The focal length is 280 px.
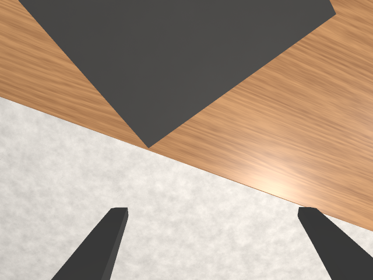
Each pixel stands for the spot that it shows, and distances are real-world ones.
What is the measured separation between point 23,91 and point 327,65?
328 mm

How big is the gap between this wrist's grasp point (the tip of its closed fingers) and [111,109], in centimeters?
22.7

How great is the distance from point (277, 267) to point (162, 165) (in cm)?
90.8

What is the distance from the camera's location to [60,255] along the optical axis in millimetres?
1510

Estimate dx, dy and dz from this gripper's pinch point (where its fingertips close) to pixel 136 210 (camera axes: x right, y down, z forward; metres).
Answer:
(-0.263, 0.326, 1.290)

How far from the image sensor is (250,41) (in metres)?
0.284

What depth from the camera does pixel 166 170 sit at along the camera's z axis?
1.320m

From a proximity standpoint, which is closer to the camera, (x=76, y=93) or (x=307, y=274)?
(x=76, y=93)

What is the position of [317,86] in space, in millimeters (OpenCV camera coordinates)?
(143, -58, 304)

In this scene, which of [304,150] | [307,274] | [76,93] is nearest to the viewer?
[76,93]

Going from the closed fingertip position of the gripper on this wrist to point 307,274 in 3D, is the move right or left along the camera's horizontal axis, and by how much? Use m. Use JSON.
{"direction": "right", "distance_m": 0.685}

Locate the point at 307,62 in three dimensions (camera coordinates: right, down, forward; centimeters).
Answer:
(12.8, -8.2, 29.4)

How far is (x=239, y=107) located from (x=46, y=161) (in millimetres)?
1217

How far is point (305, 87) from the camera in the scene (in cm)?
30.4

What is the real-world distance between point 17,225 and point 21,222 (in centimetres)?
3.9

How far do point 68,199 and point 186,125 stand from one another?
1.245 m

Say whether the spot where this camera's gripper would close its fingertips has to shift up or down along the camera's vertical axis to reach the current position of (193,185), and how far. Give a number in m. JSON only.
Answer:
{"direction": "down", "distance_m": 0.194}

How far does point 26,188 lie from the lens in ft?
4.416

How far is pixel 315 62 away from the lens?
294mm

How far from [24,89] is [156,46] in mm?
152

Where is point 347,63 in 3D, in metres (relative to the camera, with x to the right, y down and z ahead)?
(0.171, -0.081, 0.295)

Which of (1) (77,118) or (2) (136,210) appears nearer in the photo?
(1) (77,118)

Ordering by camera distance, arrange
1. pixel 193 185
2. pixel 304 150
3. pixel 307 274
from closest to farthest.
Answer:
pixel 304 150, pixel 193 185, pixel 307 274

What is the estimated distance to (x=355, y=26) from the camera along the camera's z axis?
281 millimetres

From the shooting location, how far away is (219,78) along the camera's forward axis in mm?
298

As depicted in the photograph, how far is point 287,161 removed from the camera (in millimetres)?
338
